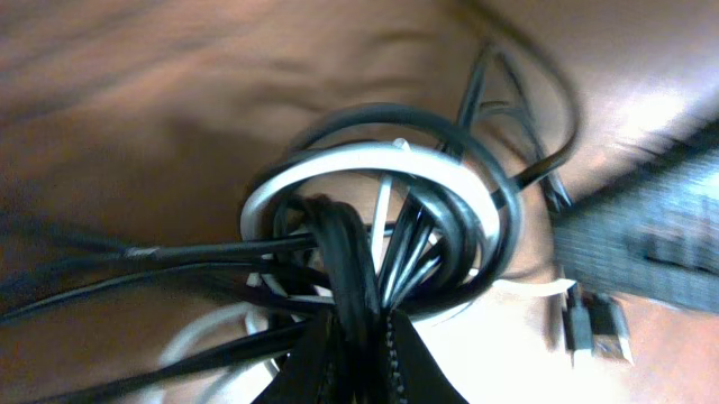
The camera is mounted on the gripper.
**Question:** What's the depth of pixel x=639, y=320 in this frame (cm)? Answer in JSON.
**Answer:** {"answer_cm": 19.7}

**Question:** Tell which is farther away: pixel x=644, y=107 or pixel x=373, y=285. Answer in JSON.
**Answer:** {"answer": "pixel x=644, y=107"}

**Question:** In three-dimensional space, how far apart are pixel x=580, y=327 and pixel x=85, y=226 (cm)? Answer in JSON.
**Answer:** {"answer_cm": 21.7}

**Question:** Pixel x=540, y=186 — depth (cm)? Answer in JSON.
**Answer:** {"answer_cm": 17.9}

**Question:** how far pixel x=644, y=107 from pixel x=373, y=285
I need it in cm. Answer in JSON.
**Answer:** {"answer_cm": 21.1}

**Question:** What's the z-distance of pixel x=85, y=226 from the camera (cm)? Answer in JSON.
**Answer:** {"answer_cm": 11.9}

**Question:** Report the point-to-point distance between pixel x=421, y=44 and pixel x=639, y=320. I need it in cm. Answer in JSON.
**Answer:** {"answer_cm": 18.7}

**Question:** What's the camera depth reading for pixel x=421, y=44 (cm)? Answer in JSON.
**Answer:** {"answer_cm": 16.3}

